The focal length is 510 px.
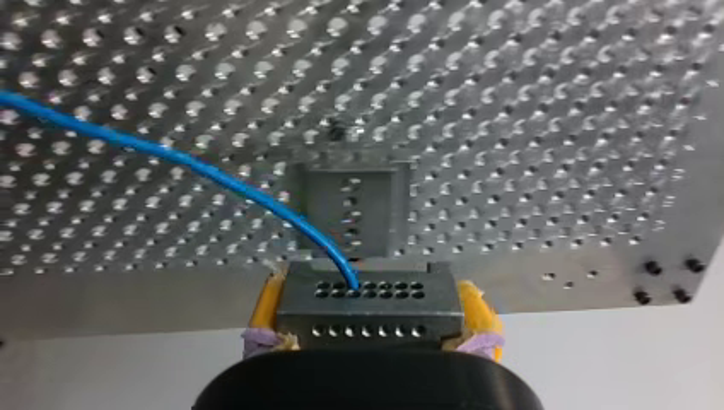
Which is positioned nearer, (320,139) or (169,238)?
(320,139)

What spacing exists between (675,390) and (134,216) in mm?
478

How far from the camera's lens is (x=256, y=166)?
11.86 inches

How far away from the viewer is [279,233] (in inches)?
13.08

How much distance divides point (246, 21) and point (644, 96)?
8.50 inches

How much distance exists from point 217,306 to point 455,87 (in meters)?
0.224

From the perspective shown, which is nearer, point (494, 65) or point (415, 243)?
point (494, 65)

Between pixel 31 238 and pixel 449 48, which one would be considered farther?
pixel 31 238

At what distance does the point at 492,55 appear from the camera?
10.51 inches

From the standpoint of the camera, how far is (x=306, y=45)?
0.260m

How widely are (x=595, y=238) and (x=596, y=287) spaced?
4.8 cm

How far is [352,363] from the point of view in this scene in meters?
0.079

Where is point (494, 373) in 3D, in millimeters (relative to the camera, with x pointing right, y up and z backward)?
(20, -23, -78)

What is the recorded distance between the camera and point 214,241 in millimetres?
333

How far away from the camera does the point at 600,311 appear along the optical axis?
0.404 m

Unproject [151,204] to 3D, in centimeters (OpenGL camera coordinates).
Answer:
(-13.0, 0.9, -31.5)

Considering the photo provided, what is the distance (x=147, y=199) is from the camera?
31.2 cm
